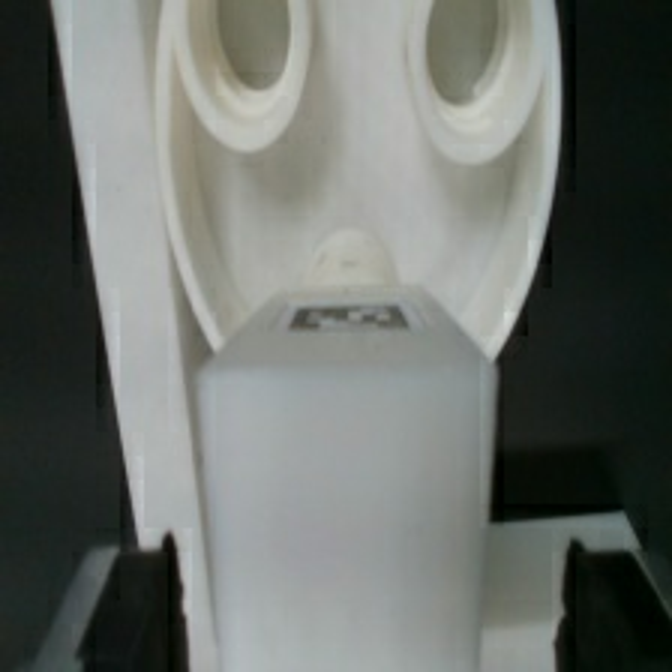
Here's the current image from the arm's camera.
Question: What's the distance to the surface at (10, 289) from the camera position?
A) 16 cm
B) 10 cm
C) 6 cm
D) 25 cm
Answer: A) 16 cm

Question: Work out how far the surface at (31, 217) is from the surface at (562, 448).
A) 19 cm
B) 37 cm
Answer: A) 19 cm

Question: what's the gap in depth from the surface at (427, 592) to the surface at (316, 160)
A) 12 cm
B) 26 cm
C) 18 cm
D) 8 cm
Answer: D) 8 cm

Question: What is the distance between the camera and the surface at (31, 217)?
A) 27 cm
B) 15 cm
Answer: B) 15 cm

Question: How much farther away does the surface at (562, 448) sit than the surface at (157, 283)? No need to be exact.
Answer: 5 cm

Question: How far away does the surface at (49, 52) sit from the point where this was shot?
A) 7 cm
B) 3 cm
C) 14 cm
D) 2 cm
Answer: C) 14 cm

